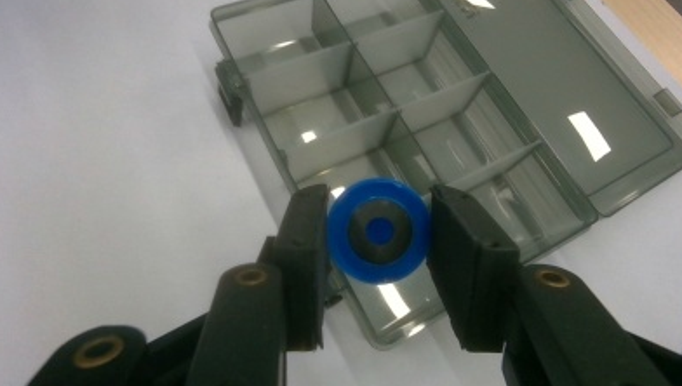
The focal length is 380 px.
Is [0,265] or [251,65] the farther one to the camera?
[251,65]

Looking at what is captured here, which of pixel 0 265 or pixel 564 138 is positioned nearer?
pixel 0 265

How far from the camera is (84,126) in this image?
8.53 inches

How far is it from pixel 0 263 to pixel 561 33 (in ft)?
1.244

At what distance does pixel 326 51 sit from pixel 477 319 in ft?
0.556

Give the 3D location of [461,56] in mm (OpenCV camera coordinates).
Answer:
(74, -83, 228)

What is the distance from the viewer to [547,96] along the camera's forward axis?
259mm

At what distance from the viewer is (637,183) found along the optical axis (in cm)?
23.3

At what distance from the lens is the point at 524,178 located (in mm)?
230

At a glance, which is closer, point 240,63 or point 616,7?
point 240,63

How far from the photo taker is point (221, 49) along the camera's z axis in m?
0.201

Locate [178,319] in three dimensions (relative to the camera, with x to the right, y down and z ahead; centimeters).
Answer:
(-8.0, 6.2, 18.6)

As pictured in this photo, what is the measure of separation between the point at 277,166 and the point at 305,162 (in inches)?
0.57

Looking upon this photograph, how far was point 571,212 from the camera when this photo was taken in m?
0.197

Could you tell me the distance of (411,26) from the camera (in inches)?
8.66

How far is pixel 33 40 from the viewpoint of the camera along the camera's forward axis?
23.3cm

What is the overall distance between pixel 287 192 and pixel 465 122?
4.81 inches

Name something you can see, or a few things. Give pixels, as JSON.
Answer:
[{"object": "blue ring", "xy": [376, 230]}]
